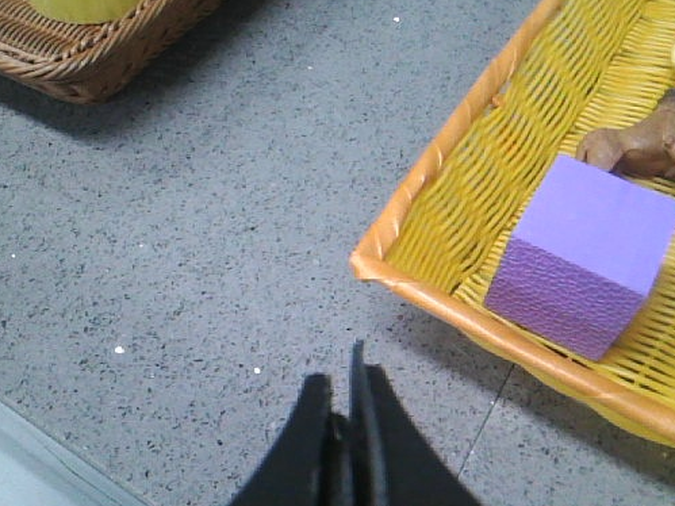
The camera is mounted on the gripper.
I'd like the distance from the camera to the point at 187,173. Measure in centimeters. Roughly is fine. 42 centimeters.
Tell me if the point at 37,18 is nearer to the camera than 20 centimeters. Nope.
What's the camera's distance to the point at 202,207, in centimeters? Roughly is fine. 40 centimeters.
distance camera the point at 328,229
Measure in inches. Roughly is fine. 15 inches.
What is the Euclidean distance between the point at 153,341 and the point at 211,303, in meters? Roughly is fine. 0.04 meters.
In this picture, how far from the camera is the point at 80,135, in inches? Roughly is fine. 17 inches.
